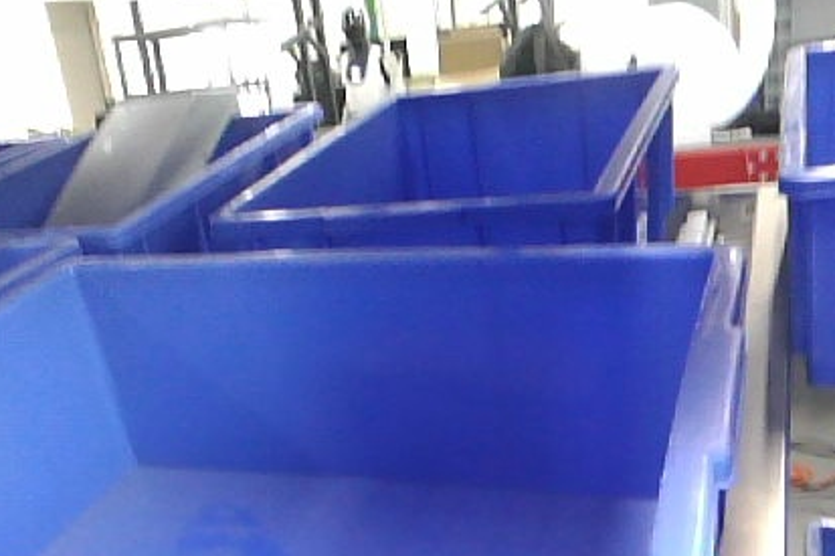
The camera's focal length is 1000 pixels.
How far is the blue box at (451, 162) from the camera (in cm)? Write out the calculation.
True size: about 40.2 cm
Edges: (279, 169), (671, 154)
Size in pixels = sqrt((671 - 279)^2 + (169 - 154)^2) = 392 px
Distance from the camera = focal length * true size / size in pixels = 1000 * 40.2 / 392 = 102.6 cm
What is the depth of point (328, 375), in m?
0.666
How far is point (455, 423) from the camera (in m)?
0.644
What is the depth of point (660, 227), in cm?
104.2
